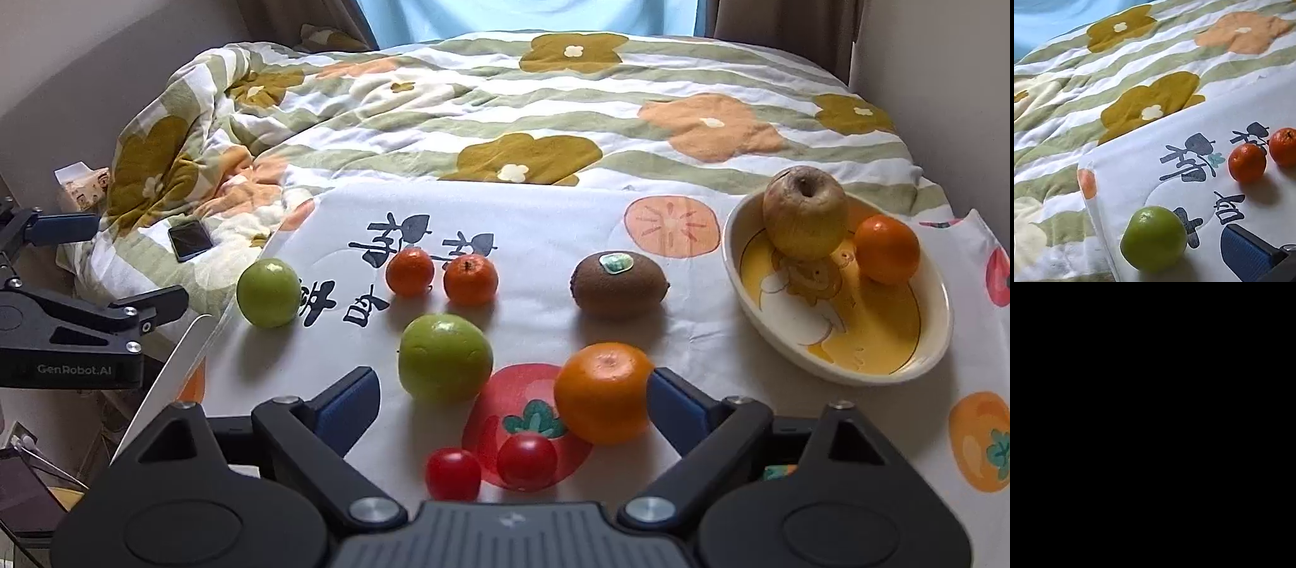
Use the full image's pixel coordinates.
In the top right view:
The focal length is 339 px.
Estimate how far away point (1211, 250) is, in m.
0.266
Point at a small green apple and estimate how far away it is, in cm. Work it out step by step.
Location: (1154, 237)
Edges: (1141, 271), (1169, 209)
Size in pixels = sqrt((1169 - 1141)^2 + (271 - 209)^2) = 68 px
Physical size: about 5.3 cm
Distance from the camera = focal length * physical size / size in pixels = 339 * 5.3 / 68 = 26.4 cm
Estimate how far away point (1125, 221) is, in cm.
31.9
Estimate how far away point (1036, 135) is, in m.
0.883
